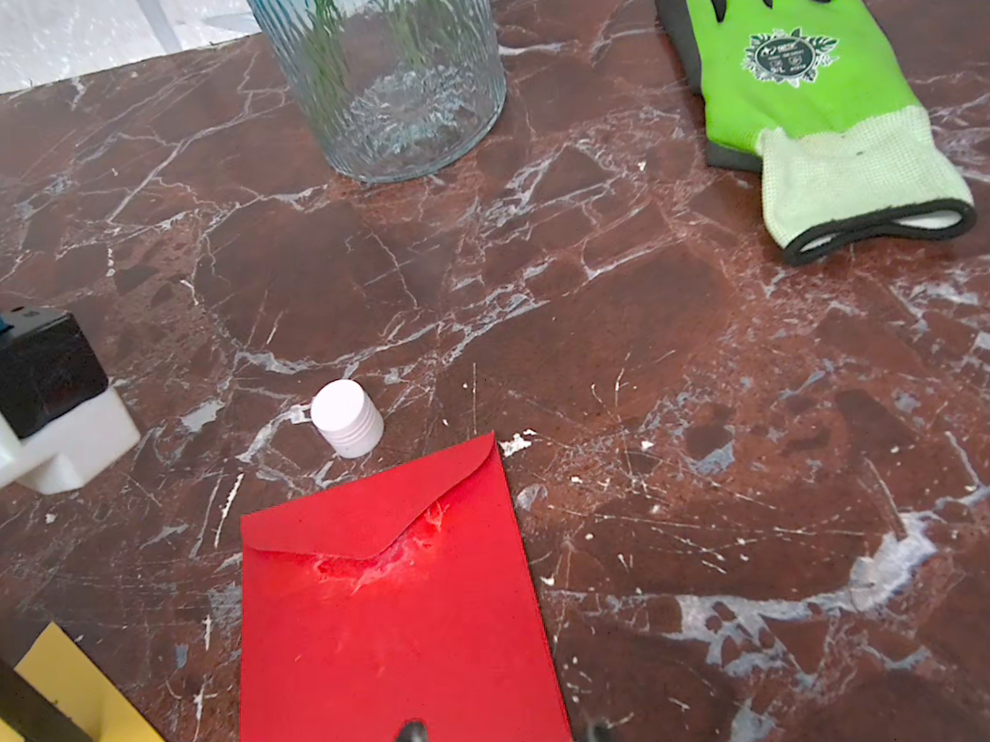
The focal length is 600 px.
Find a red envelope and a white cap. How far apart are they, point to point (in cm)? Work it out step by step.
Red envelope: at (392, 618), depth: about 21.2 cm
White cap: at (345, 416), depth: about 24.2 cm
Difference across the image: about 7.1 cm
Depth difference = 24.2 - 21.2 = 3.0 cm
Straight-line distance = sqrt(difference across the image^2 + depth difference^2) = sqrt(7.1^2 + 3.0^2) = 7.7 cm
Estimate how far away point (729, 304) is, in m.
0.257
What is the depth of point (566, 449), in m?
0.237
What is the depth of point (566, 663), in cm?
19.6
